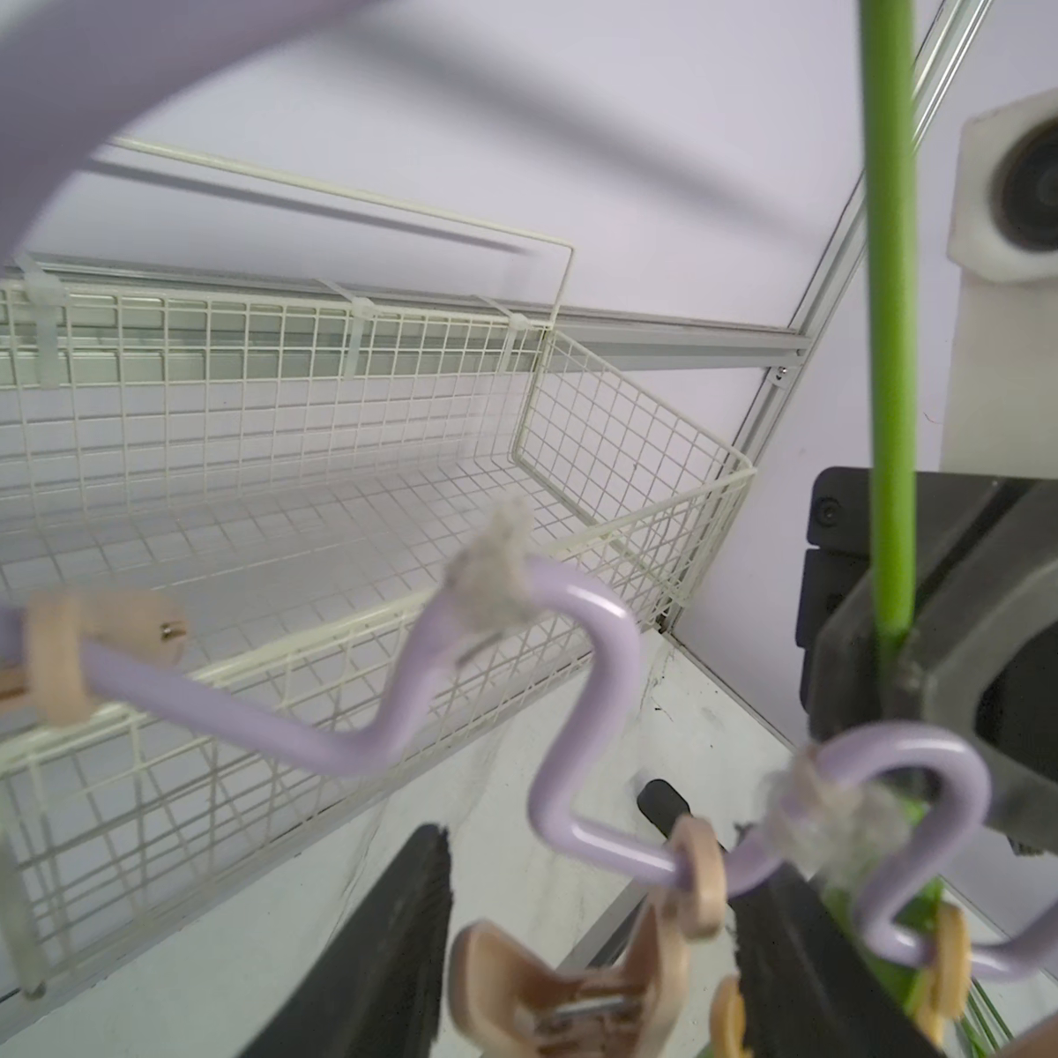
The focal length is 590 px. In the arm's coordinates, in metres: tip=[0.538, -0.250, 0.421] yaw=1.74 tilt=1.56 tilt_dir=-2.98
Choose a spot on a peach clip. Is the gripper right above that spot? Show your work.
Peach clip: pixel (562, 999)
Spot straight below the gripper: (599, 857)
Gap right in the picture ≈ -0.002 m
Gap up in the picture ≈ -0.014 m
Picture right, in the arm's axes = (cos(yaw), sin(yaw)) = (cos(1.74), sin(1.74)) = (-0.168, 0.986)
Picture up, in the arm's axes = (-sin(yaw), cos(yaw)) = (-0.986, -0.168)
Move = gap right × picture right + gap up × picture up = -0.002 × (-0.168, 0.986) + (-0.014) × (-0.986, -0.168) = (0.014, 0.000) m
Target = tip + move = (0.538, -0.250) + (0.014, 0.000) = (0.552, -0.250) m
Length of the move = √(0.014² + 0.000²) = 0.014 m
Lined up (within 0.02 m)? 0.014 < 0.02, so yes
